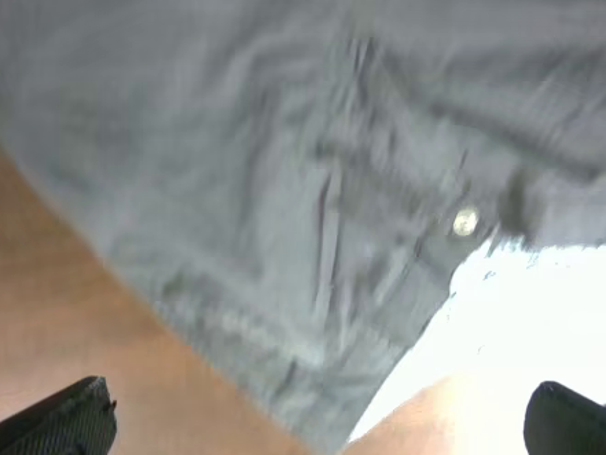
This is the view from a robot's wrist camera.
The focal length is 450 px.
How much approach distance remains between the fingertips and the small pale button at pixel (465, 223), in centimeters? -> Something like 23.5 centimeters.
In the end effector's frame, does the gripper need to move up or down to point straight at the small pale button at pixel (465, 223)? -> It's down.
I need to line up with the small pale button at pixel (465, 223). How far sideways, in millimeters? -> It comes to 107 millimeters right.
